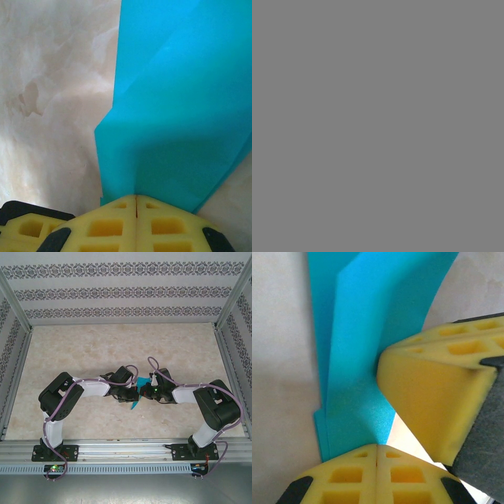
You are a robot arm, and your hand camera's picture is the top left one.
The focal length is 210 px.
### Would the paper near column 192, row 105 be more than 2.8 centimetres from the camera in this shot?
yes

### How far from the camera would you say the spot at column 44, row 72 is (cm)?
Looks like 14.8 centimetres.

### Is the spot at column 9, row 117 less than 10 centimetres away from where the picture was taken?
no

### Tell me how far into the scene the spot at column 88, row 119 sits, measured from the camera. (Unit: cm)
Its depth is about 11.7 centimetres.

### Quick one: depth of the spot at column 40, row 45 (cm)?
The depth is 14.8 centimetres.

